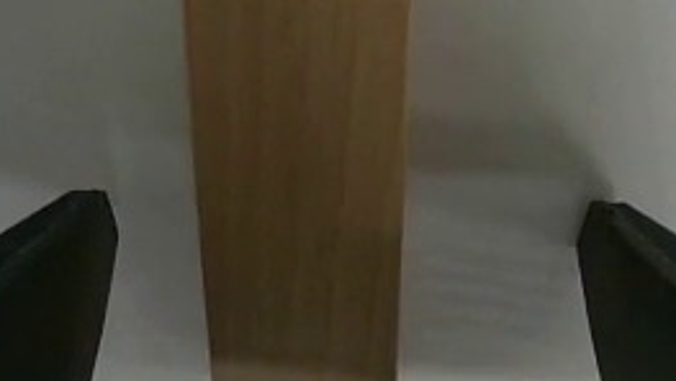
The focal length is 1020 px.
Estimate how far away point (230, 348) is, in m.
0.13
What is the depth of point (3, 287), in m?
0.10
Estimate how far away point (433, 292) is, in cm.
15.8
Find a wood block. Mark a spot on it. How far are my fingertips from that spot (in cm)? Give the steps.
Where the fingertips would meet: at (338, 222), depth ≈ 14.9 cm
Wood block: at (296, 29), depth ≈ 11.2 cm
Ahead = object depth − fingertip depth = 11.2 − 14.9 = -3.7 cm
Right of the fingertips ≈ -0.4 cm
Down from the fingertips ≈ -2.7 cm
Straight-line distance = √(ahead² + right² + down²) = √((-3.7)² + (-0.4)² + (-2.7)²) = 4.6 cm
